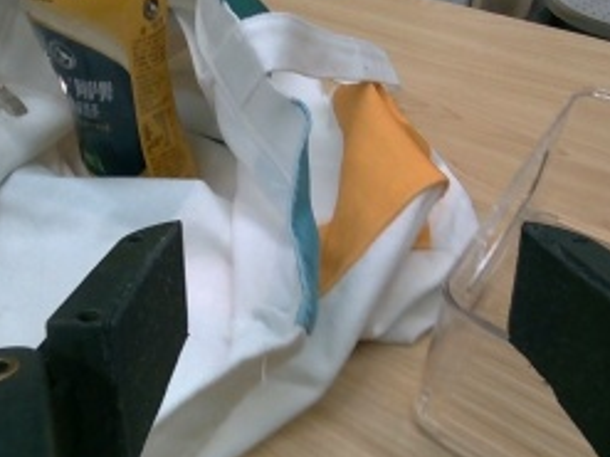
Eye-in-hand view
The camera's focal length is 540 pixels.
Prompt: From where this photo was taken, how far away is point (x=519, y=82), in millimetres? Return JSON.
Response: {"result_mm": 407}

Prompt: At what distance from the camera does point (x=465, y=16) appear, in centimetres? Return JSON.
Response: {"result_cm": 49.6}

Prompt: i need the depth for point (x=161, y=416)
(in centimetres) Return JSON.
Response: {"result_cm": 16.1}

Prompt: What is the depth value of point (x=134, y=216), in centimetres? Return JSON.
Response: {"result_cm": 23.8}

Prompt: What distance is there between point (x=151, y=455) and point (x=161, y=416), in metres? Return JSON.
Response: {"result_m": 0.018}

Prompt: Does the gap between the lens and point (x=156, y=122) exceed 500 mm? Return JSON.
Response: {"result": false}

